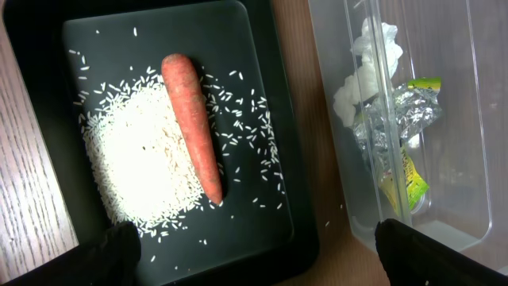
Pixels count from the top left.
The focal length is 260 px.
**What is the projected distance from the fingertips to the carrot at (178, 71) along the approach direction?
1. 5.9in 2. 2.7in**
1. 5.9in

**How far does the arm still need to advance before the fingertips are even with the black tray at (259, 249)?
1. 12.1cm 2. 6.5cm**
1. 12.1cm

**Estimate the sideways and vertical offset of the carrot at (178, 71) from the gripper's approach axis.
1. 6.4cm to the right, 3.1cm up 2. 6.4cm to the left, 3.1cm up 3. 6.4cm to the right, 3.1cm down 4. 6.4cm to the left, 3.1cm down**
2. 6.4cm to the left, 3.1cm up

